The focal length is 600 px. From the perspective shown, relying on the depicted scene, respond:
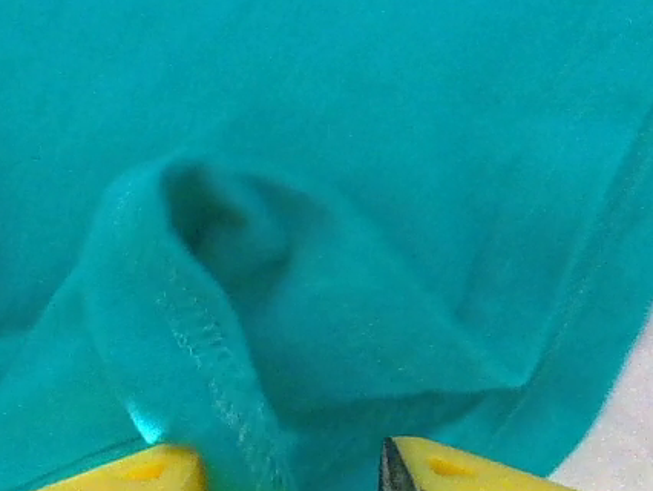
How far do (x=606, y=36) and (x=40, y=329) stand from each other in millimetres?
121

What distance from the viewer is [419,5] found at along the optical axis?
0.389 ft

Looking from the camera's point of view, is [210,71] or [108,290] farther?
[210,71]

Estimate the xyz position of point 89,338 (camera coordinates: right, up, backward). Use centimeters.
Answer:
(-4.2, -1.7, -10.5)

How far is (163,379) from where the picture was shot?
8.9 centimetres

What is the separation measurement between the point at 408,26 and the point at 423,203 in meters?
0.04

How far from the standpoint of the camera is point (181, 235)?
109mm

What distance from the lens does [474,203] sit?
0.12 meters

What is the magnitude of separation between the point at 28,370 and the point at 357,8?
9.4 cm

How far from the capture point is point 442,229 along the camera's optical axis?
119mm

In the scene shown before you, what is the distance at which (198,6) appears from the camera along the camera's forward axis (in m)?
0.12

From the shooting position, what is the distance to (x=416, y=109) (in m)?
0.12

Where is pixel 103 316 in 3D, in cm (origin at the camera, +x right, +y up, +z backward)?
(-3.5, -1.1, -9.4)

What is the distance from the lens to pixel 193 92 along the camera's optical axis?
124mm

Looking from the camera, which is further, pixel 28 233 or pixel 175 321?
pixel 28 233

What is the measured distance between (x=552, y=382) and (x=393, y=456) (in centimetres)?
5.0

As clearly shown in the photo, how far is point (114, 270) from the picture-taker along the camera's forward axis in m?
0.10

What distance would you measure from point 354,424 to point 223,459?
0.04m

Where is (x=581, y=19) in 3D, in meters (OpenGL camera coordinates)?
(0.048, 0.042, -0.115)

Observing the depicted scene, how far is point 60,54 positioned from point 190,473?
0.312 feet
